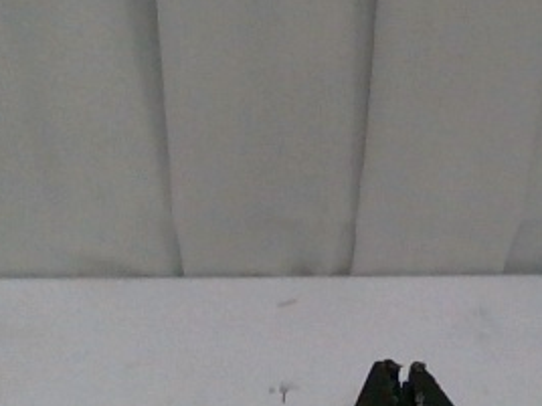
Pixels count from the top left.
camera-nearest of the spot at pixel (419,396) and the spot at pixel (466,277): spot at pixel (419,396)
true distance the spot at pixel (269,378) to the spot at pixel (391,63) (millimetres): 202
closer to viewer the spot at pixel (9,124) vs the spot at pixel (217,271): spot at pixel (9,124)
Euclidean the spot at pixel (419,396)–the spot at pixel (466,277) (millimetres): 501
